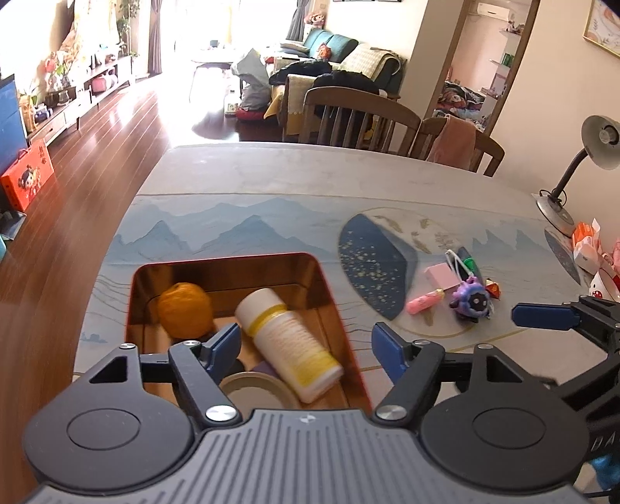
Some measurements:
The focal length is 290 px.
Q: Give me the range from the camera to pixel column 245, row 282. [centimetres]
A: 29.9 centimetres
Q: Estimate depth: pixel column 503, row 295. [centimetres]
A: 39.5 centimetres
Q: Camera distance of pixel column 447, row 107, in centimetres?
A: 288.0 centimetres
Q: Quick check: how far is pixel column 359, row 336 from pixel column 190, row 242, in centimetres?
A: 24.0 centimetres
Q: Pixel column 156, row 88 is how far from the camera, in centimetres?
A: 303.1 centimetres
